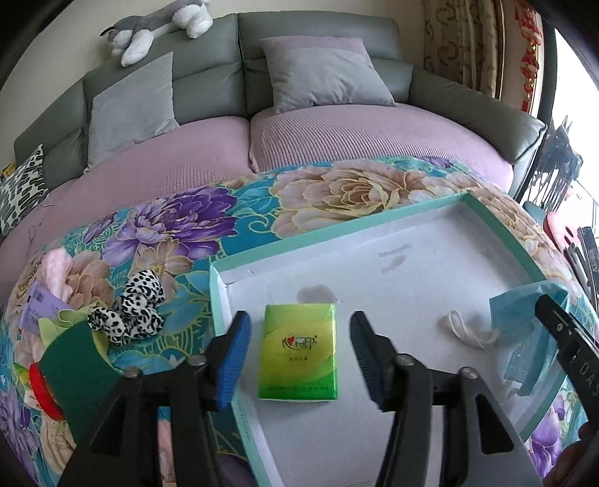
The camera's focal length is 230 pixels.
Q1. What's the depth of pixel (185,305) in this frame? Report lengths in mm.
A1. ~181 mm

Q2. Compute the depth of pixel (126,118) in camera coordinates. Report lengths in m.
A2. ~0.503 m

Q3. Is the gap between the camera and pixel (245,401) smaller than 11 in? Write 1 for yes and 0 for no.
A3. 1

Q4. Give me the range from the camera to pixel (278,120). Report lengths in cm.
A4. ~53.7 cm

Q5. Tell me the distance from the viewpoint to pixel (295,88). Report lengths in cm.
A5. ~54.6 cm

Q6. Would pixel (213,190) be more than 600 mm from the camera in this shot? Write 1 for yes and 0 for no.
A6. 0

